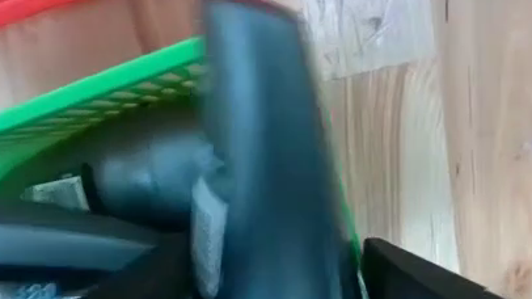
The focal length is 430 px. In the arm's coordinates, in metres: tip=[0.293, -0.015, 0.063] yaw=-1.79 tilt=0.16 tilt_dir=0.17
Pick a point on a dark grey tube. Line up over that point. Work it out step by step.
Dark grey tube: pixel (267, 203)
Going straight down, the gripper lands at: (277, 253)
Offset right in the image ≈ -0.002 m
Offset up in the image ≈ 0.019 m
Image right, in the arm's axes = (cos(yaw), sin(yaw)) = (cos(-1.79), sin(-1.79)) = (-0.217, -0.976)
Image up, in the arm's axes = (-sin(yaw), cos(yaw)) = (0.976, -0.217)
Move = offset right × image right + offset up × image up = -0.002 × (-0.217, -0.976) + 0.019 × (0.976, -0.217) = (0.019, -0.002) m
New position = tip + move = (0.293, -0.015) + (0.019, -0.002) = (0.312, -0.017) m
Length of the move = √(0.019² + (-0.002)²) = 0.019 m
Lined up before the move (within 0.02 m)? 0.019 < 0.02, so yes
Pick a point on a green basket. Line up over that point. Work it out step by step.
Green basket: pixel (79, 112)
Going straight down, the gripper lands at: (277, 253)
Offset right in the image ≈ -0.052 m
Offset up in the image ≈ 0.036 m
Image right, in the arm's axes = (cos(yaw), sin(yaw)) = (cos(-1.79), sin(-1.79)) = (-0.217, -0.976)
Image up, in the arm's axes = (-sin(yaw), cos(yaw)) = (0.976, -0.217)
Move = offset right × image right + offset up × image up = -0.052 × (-0.217, -0.976) + 0.036 × (0.976, -0.217) = (0.046, 0.043) m
New position = tip + move = (0.293, -0.015) + (0.046, 0.043) = (0.339, 0.028) m
Length of the move = √(0.046² + 0.043²) = 0.063 m
Lined up before the move (within 0.02 m)? 0.063 ≥ 0.02, so no
